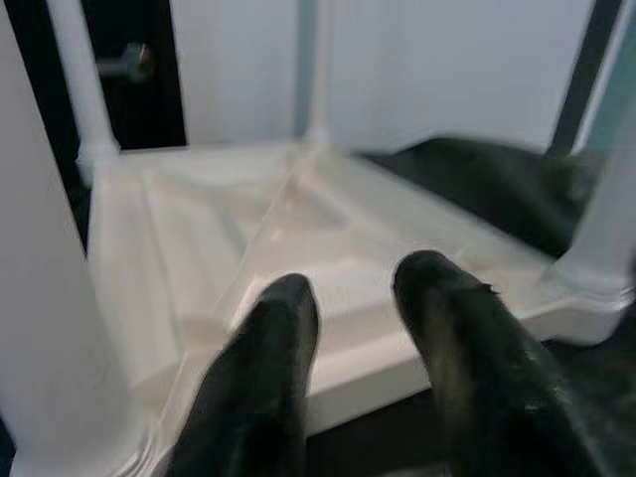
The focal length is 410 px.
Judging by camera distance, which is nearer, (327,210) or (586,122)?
(327,210)

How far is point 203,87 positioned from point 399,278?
710mm

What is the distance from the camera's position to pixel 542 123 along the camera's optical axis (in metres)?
0.85

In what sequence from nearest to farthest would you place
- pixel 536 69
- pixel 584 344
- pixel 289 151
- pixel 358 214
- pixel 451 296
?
1. pixel 451 296
2. pixel 584 344
3. pixel 358 214
4. pixel 289 151
5. pixel 536 69

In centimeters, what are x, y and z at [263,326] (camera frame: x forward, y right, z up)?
(7.1, -1.0, -1.6)

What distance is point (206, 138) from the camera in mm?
757

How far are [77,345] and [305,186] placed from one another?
15.57 inches

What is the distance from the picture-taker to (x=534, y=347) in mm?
64

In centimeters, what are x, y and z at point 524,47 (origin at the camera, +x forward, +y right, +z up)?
(77.8, 39.1, 36.8)

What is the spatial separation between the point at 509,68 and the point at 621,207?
0.63 metres

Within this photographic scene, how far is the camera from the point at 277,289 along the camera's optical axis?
8.5cm

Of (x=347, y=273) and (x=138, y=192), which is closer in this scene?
(x=347, y=273)

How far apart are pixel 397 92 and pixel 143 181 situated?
0.49 meters

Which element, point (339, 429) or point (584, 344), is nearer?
point (339, 429)

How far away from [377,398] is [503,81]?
764 millimetres

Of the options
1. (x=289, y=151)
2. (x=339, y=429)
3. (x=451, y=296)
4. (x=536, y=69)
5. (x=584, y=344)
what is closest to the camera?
(x=451, y=296)

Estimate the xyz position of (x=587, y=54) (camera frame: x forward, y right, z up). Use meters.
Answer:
(0.808, 0.533, 0.367)

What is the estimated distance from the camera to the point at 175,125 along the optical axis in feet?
2.42

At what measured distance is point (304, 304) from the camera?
0.263 ft

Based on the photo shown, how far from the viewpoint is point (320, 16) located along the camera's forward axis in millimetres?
593

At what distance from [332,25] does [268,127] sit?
22.4cm

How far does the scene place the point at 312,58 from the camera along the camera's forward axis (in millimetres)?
637

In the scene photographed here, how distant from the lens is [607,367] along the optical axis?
28.0 cm
